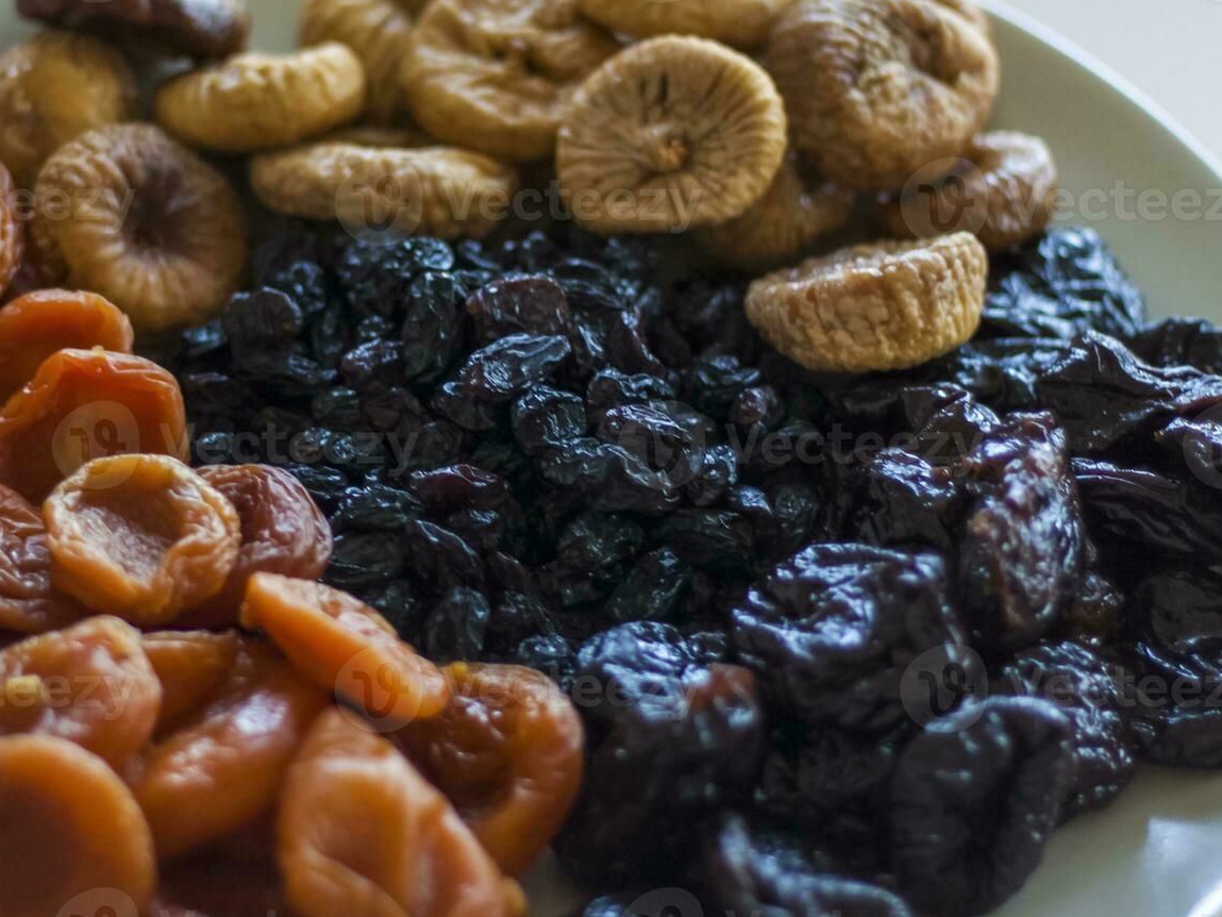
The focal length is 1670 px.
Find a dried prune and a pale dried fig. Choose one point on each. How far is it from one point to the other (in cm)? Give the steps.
Dried prune: pixel (850, 631), depth: about 22.5 cm
Pale dried fig: pixel (388, 186), depth: about 28.9 cm
Difference across the image: about 9.6 cm
Depth difference = 28.9 - 22.5 = 6.4 cm
Straight-line distance = sqrt(difference across the image^2 + depth difference^2) = sqrt(9.6^2 + 6.4^2) = 11.5 cm
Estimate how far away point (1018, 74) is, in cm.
32.1
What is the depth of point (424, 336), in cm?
27.0
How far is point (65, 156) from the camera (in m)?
0.29
